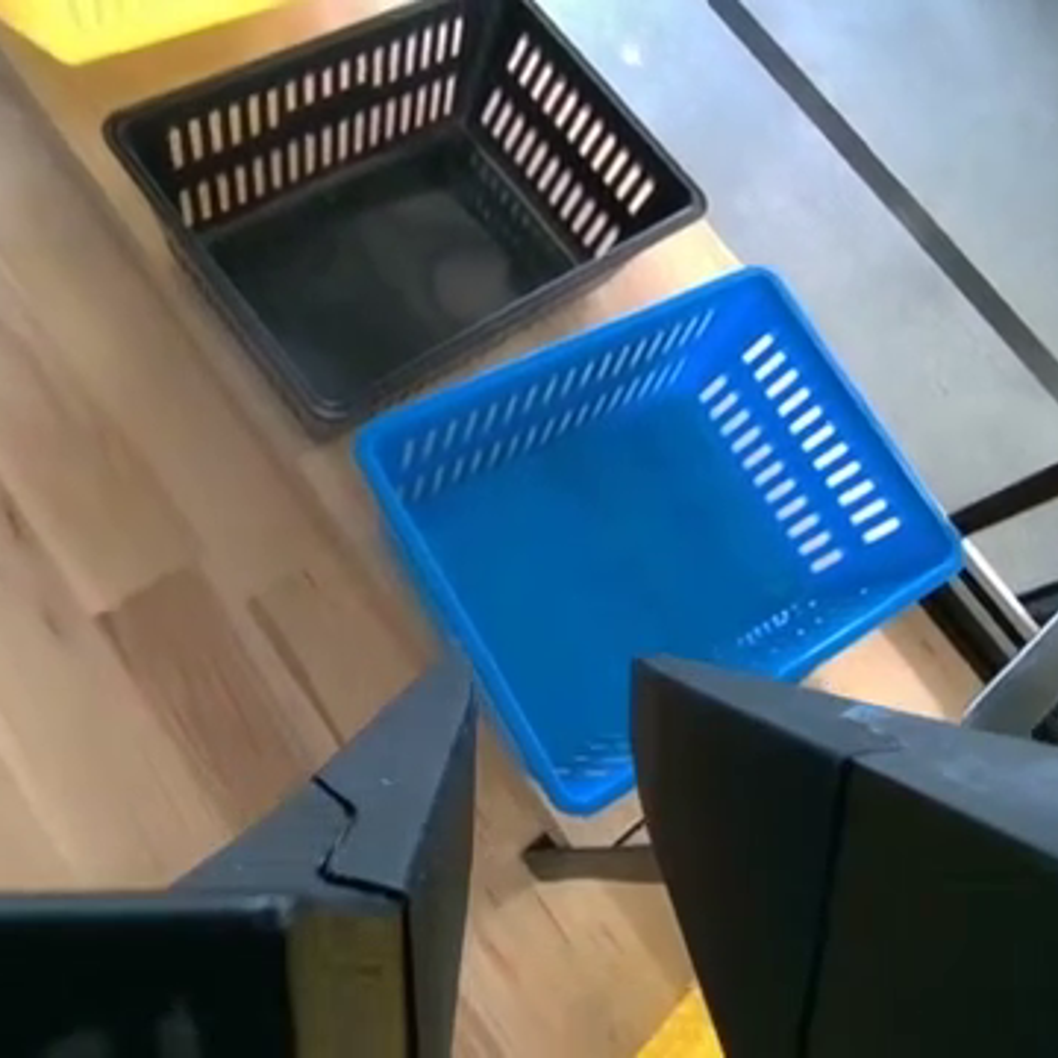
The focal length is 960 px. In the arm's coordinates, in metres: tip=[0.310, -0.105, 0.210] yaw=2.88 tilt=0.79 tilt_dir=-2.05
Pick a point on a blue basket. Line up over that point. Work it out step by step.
Blue basket: at (653, 530)
Where the gripper would land: (357, 850)
Offset right in the image: about 0.099 m
Offset up in the image: about 0.111 m
Image right, in the arm's axes = (cos(yaw), sin(yaw)) = (cos(2.88), sin(2.88)) = (-0.966, 0.259)
Image up, in the arm's axes = (-sin(yaw), cos(yaw)) = (-0.259, -0.966)
Move = offset right * image right + offset up * image up = 0.099 * (-0.966, 0.259) + 0.111 * (-0.259, -0.966) = (-0.124, -0.082) m
Goal = tip + move = (0.310, -0.105) + (-0.124, -0.082) = (0.186, -0.187) m
Distance to move = sqrt((-0.124)^2 + (-0.082)^2) = 0.149 m
Lined up to begin with (within 0.02 m)? 0.149 >= 0.02, so no
